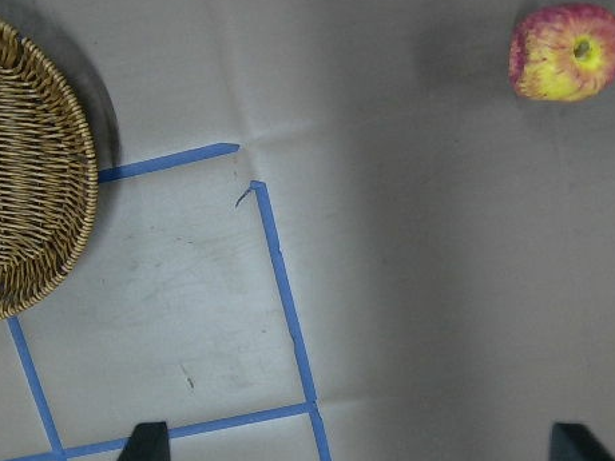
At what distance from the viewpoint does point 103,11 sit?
47.5cm

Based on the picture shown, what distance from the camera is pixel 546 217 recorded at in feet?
1.675

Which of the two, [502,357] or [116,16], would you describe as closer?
[116,16]

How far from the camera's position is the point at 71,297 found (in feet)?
1.759

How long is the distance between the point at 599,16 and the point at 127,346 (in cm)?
44.8

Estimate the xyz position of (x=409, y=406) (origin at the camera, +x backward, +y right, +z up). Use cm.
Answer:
(-55.6, 9.1, -15.7)

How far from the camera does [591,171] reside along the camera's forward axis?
1.643ft

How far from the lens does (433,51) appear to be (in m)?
0.479

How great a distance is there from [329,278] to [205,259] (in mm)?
106

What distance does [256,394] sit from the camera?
1.823ft

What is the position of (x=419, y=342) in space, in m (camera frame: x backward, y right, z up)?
(-0.540, 0.096, -0.097)

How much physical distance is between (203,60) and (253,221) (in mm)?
133

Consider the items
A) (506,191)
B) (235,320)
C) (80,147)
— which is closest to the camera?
(80,147)

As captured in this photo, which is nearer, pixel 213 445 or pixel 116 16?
pixel 116 16

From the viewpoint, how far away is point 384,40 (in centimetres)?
47.8

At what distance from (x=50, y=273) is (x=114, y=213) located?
0.228 ft

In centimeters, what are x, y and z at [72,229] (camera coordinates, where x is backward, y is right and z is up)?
(-49.4, -18.6, 0.1)

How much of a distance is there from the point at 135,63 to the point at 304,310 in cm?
24.3

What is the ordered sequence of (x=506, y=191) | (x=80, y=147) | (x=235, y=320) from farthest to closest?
(x=235, y=320) → (x=506, y=191) → (x=80, y=147)

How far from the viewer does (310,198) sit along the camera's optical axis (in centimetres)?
51.0

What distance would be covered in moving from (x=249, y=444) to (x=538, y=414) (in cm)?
26.1

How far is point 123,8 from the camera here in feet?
1.557

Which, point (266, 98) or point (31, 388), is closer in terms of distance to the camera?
point (266, 98)
